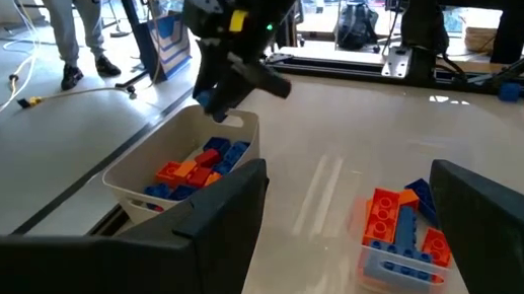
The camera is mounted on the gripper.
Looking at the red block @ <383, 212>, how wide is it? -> 1.2 in
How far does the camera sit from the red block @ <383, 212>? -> 14.7 in
